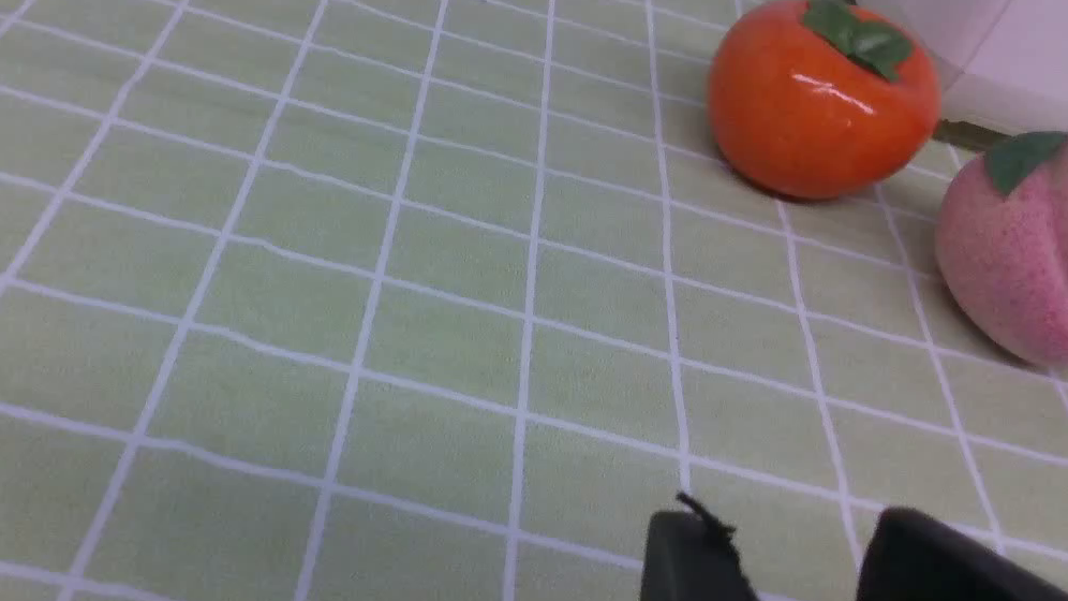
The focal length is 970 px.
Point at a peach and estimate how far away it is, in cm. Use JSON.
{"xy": [1021, 260], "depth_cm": 31.0}
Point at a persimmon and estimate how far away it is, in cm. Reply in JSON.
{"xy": [824, 99], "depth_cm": 33.6}
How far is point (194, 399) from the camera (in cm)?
24.3
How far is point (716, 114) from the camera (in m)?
0.363
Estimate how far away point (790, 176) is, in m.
0.358
